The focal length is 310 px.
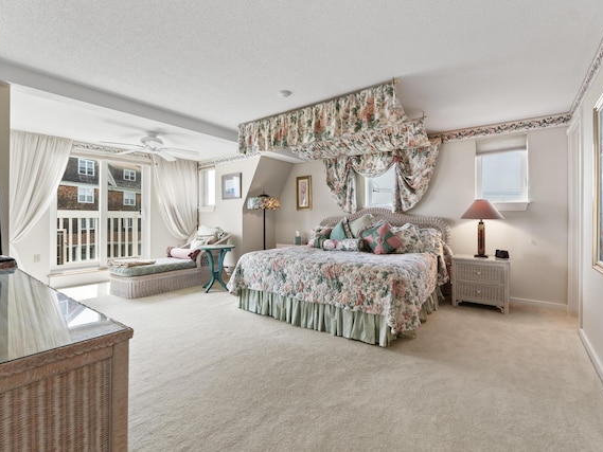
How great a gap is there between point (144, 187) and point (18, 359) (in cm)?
623

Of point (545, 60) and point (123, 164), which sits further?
point (123, 164)

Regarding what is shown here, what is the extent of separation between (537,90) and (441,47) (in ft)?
4.99

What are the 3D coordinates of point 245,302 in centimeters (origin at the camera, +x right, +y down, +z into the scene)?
(-71, 96, 385)

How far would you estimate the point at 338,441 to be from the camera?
1.60 meters

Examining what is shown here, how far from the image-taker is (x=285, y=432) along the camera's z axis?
5.49 feet

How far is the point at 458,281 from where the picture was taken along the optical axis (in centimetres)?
389

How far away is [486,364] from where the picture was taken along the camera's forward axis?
2.39 m

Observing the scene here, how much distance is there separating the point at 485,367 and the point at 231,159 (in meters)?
5.28

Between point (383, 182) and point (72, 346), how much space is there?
4.77m

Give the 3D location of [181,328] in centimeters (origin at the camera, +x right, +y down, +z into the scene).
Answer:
(-125, 107, 320)

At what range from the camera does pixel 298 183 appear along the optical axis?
5.91 m

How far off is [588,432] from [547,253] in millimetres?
2766

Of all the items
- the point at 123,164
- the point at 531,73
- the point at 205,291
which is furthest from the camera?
the point at 123,164

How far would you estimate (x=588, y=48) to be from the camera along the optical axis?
90.5 inches

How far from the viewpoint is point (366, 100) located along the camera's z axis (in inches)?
119

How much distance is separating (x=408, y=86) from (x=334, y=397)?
2.80 meters

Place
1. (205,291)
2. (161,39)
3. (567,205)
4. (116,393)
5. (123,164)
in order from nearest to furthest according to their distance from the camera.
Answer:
(116,393), (161,39), (567,205), (205,291), (123,164)

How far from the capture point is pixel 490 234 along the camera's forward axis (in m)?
4.15

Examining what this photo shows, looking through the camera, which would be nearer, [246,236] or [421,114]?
[421,114]

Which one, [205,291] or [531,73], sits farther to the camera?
[205,291]

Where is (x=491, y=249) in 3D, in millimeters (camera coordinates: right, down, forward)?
(2587, 318, 4155)

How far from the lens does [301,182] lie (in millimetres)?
5856
